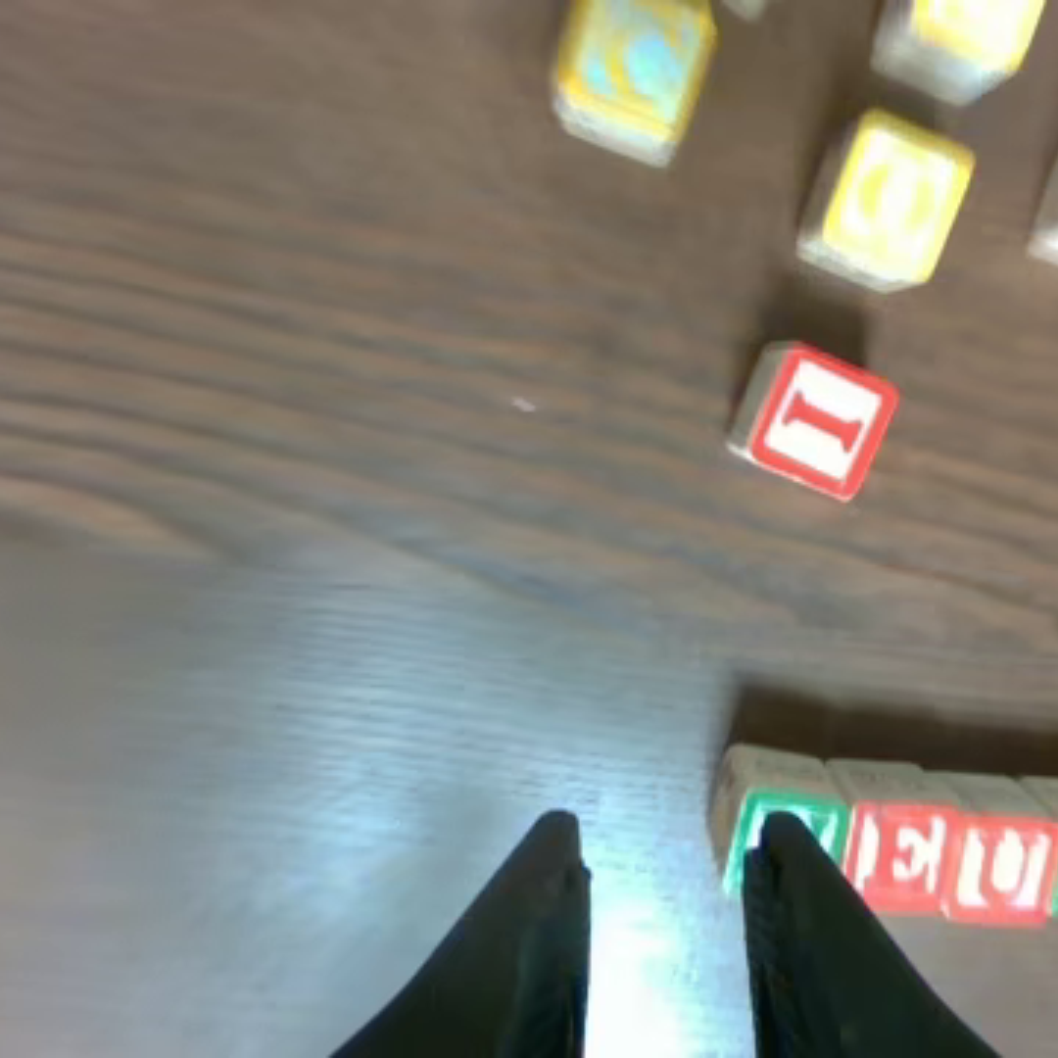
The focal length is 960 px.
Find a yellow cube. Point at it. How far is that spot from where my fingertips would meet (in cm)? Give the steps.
Where the fingertips would meet: pixel (649, 867), depth: about 9.5 cm
Yellow cube: pixel (603, 77), depth: about 21.8 cm
Ahead = object depth - fingertip depth = 21.8 - 9.5 = 12.3 cm
Right of the fingertips: about -1.2 cm
Down from the fingertips: about -13.7 cm
Straight-line distance = sqrt(ahead^2 + right^2 + down^2) = sqrt(12.3^2 + (-1.2)^2 + (-13.7)^2) = 18.5 cm
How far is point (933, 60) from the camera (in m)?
0.24
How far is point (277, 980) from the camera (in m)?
0.28
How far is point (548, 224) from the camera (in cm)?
25.1
